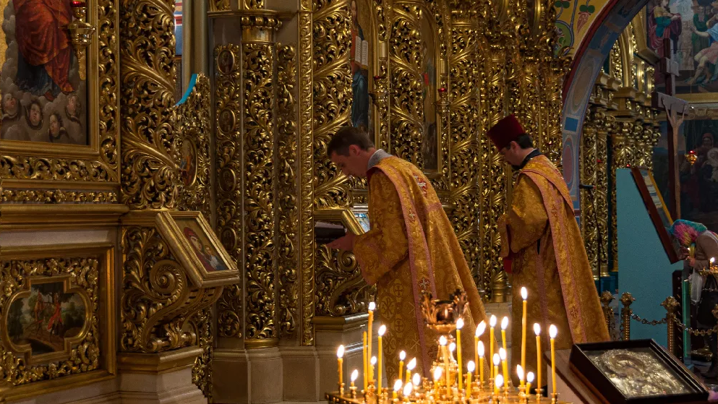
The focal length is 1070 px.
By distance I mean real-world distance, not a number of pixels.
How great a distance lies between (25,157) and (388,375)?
2.06m

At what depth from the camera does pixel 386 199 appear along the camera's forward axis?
529cm

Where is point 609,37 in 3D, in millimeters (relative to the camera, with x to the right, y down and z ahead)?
(3545, -2329, 15125)

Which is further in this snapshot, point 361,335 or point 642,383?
point 361,335

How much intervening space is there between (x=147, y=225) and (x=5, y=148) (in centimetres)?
88

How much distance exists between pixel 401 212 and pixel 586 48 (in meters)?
10.0

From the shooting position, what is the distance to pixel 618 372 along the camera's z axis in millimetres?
3743

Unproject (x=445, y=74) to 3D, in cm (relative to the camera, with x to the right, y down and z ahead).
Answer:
(86, -126, 1060)

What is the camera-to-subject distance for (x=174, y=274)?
5.20 metres

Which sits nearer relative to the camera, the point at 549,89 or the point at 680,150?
the point at 549,89

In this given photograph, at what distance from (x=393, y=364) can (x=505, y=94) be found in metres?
7.46

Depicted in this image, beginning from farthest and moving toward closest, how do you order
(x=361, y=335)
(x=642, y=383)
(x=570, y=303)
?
1. (x=361, y=335)
2. (x=570, y=303)
3. (x=642, y=383)

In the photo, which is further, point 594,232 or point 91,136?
point 594,232

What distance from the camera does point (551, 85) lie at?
541 inches

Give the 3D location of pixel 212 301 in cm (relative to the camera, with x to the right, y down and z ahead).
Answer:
(-73, 50, 536)

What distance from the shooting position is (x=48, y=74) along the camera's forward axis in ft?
16.0

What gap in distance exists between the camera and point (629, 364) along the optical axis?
3805mm

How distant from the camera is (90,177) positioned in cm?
505

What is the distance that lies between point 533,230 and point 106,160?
9.24ft

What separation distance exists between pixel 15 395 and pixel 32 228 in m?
0.72

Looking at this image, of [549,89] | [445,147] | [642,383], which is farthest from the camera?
[549,89]

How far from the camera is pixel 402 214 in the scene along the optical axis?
5.29 meters

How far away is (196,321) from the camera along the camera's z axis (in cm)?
686
